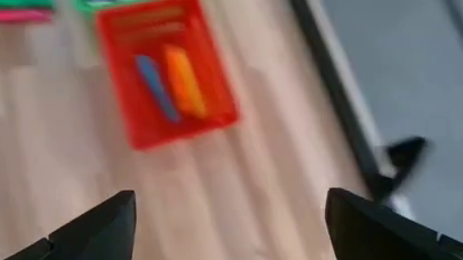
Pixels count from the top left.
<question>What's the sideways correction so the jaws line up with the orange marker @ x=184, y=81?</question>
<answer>3 cm left</answer>
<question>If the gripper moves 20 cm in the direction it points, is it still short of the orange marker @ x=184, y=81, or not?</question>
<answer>Yep</answer>
